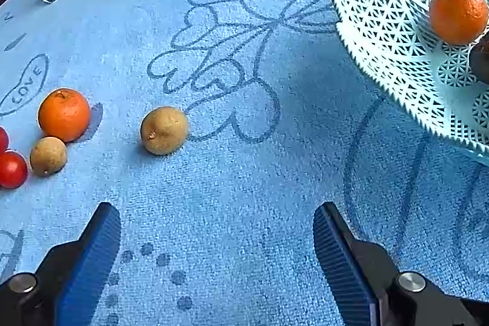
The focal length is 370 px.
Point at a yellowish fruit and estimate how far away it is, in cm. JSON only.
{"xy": [165, 126], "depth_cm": 20.4}
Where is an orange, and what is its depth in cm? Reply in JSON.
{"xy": [458, 6], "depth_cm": 17.1}
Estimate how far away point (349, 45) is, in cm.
14.6
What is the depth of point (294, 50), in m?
0.238
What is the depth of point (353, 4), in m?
0.189
